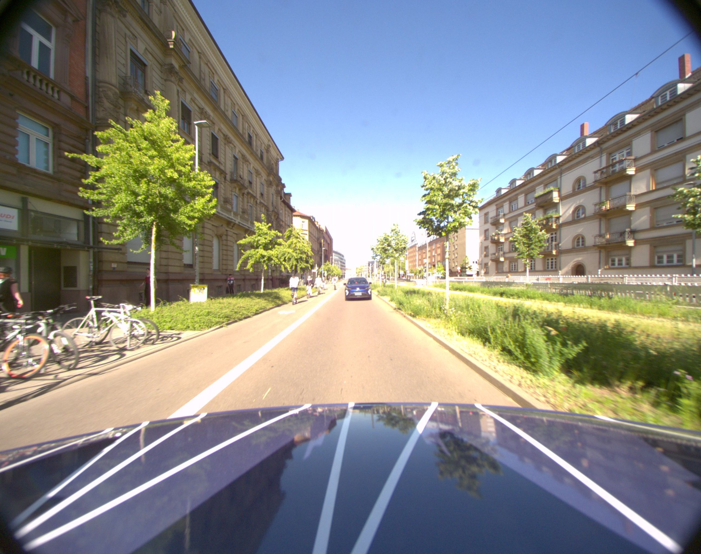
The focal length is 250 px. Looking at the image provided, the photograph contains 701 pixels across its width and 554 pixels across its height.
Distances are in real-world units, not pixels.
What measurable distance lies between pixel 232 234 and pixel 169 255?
7.76 metres

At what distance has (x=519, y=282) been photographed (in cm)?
2366

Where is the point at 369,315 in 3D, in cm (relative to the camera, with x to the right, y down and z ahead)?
(75, 158, 1078)

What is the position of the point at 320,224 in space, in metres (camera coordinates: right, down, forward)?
(-10.03, -17.34, 77.56)

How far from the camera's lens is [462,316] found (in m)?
7.50

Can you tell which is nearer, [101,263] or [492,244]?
[101,263]

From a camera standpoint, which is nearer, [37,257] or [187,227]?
[187,227]

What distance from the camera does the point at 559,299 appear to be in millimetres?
14533

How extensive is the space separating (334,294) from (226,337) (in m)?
16.4

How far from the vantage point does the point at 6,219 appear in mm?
7745

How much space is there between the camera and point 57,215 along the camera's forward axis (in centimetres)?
912

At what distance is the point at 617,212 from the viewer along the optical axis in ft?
75.1

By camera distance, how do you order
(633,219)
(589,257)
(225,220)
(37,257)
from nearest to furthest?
(37,257) → (225,220) → (633,219) → (589,257)

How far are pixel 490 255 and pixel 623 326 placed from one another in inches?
1641

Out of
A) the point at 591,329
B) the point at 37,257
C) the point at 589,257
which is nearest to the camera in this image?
the point at 591,329

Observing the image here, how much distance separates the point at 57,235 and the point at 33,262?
1.52 meters

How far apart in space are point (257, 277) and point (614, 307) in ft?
90.5

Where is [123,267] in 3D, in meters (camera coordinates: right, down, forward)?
(-10.86, -0.56, 11.71)

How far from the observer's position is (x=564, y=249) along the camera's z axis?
1143 inches

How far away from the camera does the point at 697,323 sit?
793 centimetres

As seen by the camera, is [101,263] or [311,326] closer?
[311,326]

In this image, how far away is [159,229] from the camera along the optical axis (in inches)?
364

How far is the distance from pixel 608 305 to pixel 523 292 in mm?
5417
